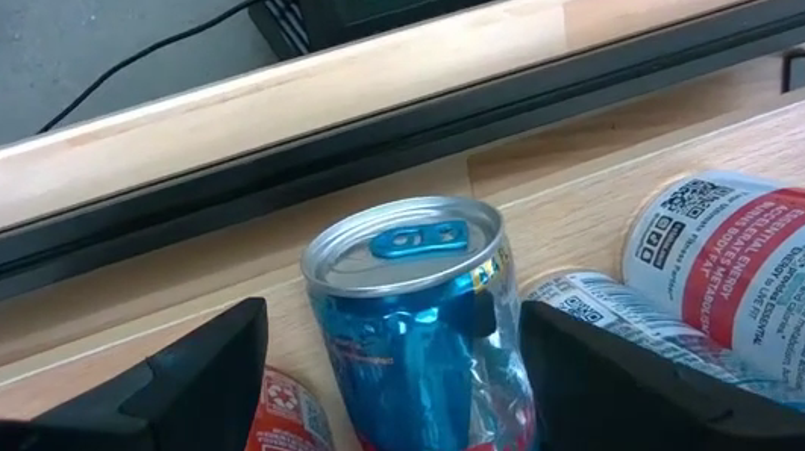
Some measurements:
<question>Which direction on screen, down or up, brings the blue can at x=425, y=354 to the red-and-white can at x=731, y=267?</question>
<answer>up</answer>
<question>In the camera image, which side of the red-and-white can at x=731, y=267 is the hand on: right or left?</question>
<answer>left</answer>
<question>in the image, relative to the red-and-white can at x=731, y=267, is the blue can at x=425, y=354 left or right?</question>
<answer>left</answer>
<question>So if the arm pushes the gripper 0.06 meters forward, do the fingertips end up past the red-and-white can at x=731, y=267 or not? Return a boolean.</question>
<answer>true</answer>
